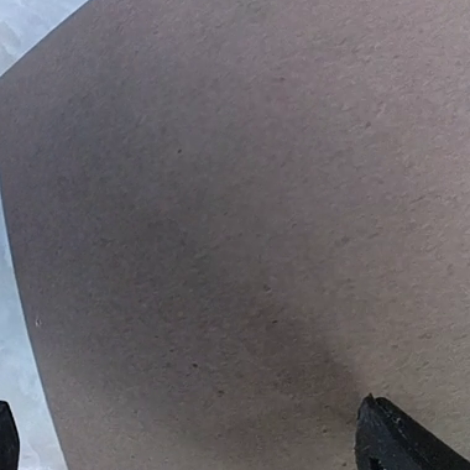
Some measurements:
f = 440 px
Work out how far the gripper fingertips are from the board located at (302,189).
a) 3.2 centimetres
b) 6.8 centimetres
b

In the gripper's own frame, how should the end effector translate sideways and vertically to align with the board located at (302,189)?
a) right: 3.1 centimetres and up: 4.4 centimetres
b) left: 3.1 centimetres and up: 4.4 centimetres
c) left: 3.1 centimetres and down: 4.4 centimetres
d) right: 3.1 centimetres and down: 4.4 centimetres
a

